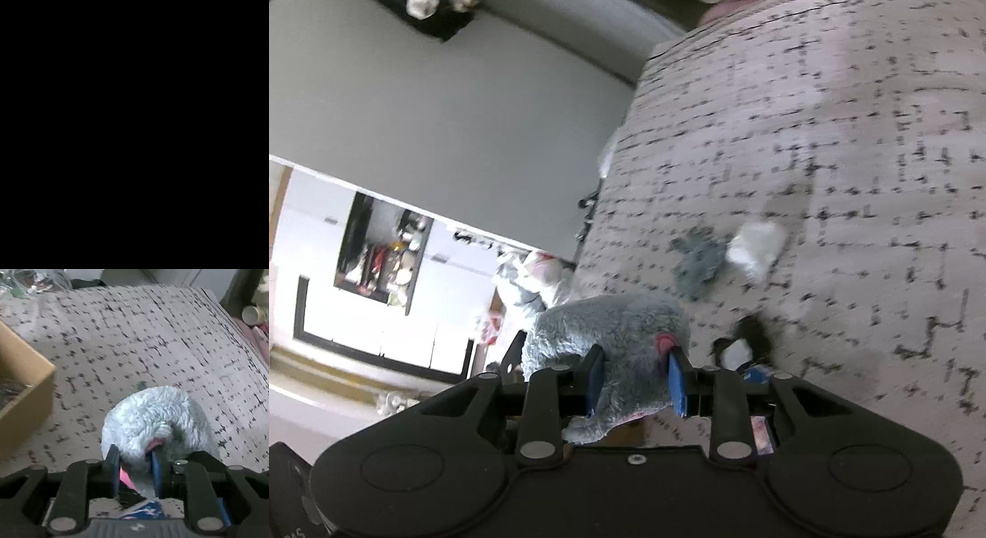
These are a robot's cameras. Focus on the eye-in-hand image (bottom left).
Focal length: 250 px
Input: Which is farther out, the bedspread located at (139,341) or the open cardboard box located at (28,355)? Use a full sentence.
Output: Of the bedspread located at (139,341) and the open cardboard box located at (28,355), the one sitting further away is the bedspread.
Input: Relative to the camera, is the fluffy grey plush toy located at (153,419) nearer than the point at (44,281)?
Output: yes
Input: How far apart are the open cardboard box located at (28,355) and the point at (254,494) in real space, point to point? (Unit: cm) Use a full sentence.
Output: The straight-line distance between the open cardboard box located at (28,355) and the point at (254,494) is 22.4 cm.
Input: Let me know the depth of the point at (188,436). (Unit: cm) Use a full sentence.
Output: From where the picture was taken, the point at (188,436) is about 14.3 cm away.
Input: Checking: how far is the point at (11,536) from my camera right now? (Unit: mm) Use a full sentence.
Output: The depth of the point at (11,536) is 52 mm.
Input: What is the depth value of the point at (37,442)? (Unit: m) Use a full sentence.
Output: Relative to the camera, the point at (37,442) sits at a depth of 0.272 m.
